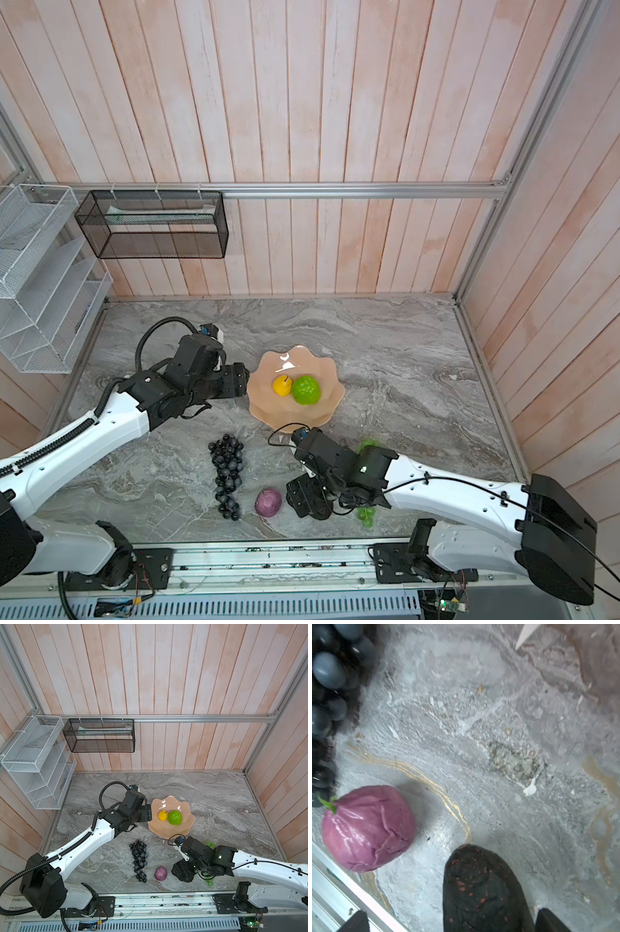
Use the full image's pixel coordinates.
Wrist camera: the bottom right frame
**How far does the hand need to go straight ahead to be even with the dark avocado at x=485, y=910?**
Close to 0.008 meters.

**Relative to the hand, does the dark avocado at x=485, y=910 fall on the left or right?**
From what I can see, right.

